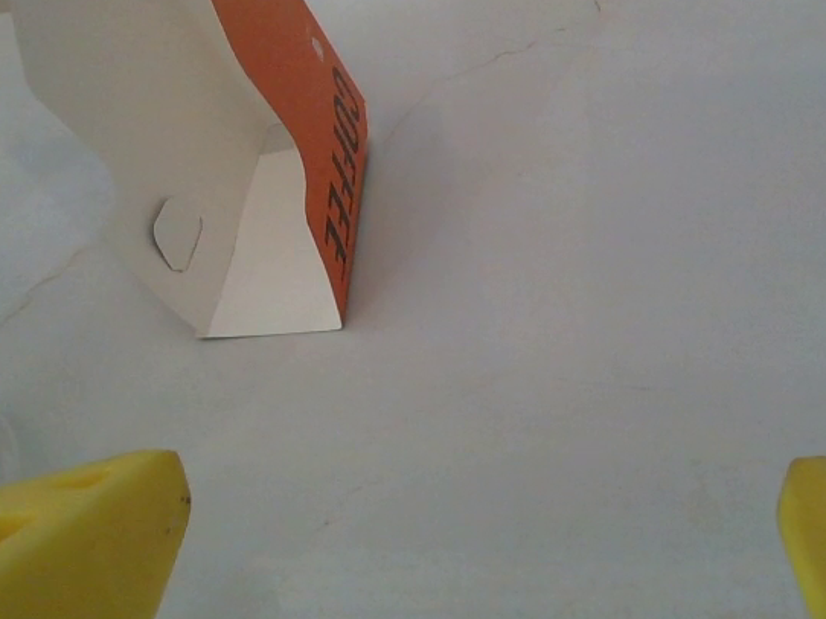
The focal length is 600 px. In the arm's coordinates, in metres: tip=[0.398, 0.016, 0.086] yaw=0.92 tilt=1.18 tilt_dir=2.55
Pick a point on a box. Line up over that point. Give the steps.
Box: pixel (218, 163)
Where the gripper would land: (519, 592)
Error right in the picture: about -0.116 m
Error up in the picture: about 0.153 m
Picture right, in the arm's axes = (cos(yaw), sin(yaw)) = (cos(0.92), sin(0.92)) = (0.606, 0.796)
Picture up, in the arm's axes = (-sin(yaw), cos(yaw)) = (-0.796, 0.606)
Move = error right * picture right + error up * picture up = -0.116 * (0.606, 0.796) + 0.153 * (-0.796, 0.606) = (-0.192, 0.000) m
New position = tip + move = (0.398, 0.016) + (-0.192, 0.000) = (0.206, 0.016) m
Length of the move = sqrt((-0.192)^2 + 0.000^2) = 0.192 m
Lined up to begin with (within 0.02 m)? 0.192 >= 0.02, so no
